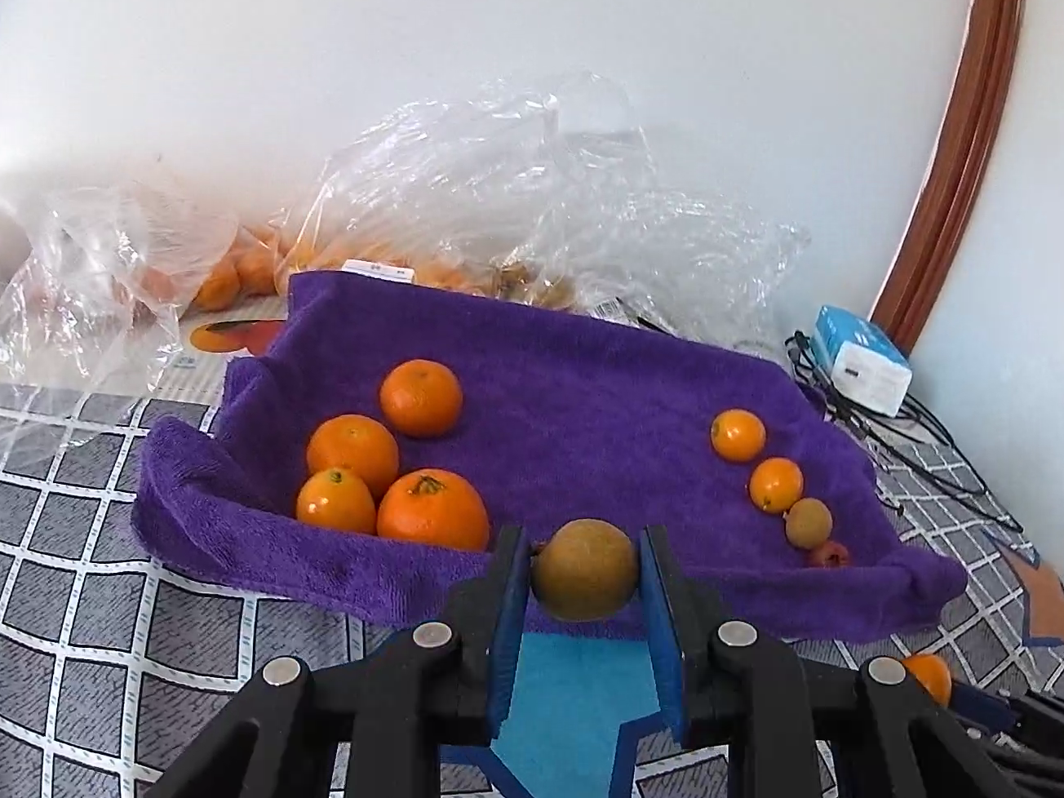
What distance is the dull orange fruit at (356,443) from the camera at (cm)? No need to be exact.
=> 19 cm
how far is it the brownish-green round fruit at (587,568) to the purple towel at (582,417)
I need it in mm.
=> 193 mm
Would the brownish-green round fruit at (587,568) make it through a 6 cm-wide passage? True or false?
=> True
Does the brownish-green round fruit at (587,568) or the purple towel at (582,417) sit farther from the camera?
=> The purple towel
